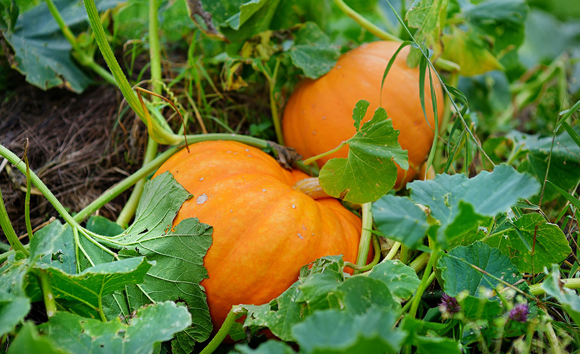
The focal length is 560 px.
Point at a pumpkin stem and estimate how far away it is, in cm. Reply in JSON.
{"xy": [310, 188], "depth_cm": 84.1}
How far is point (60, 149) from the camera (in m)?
0.977
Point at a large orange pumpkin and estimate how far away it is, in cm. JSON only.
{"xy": [256, 222], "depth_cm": 72.3}
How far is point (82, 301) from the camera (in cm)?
66.2
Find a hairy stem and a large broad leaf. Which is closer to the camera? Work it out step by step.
Hairy stem: at (124, 184), depth ≈ 82.4 cm
Large broad leaf: at (166, 257), depth ≈ 71.8 cm
Comparison: 71.8 < 82.4
Closer: large broad leaf
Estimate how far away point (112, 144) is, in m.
1.015
